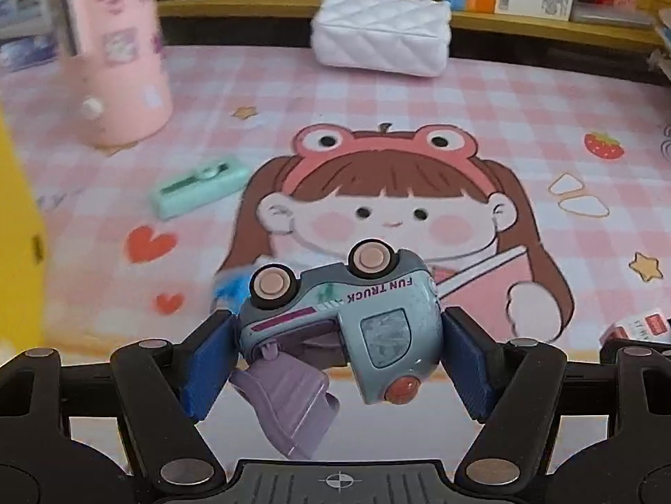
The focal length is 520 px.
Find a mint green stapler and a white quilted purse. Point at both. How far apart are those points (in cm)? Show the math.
Mint green stapler: at (199, 186), depth ≈ 32.6 cm
White quilted purse: at (380, 40), depth ≈ 43.8 cm
Gap across the image ≈ 17.9 cm
Depth gap = 43.8 - 32.6 = 11.2 cm
Straight-line distance = sqrt(gap across the image^2 + depth gap^2) = sqrt(17.9^2 + 11.2^2) = 21.1 cm
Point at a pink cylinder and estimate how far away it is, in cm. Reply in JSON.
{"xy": [114, 47], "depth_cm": 33.3}
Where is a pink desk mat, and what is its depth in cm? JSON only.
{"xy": [480, 103], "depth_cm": 44.2}
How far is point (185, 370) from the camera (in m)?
0.10
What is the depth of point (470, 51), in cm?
52.0
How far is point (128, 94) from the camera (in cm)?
36.1
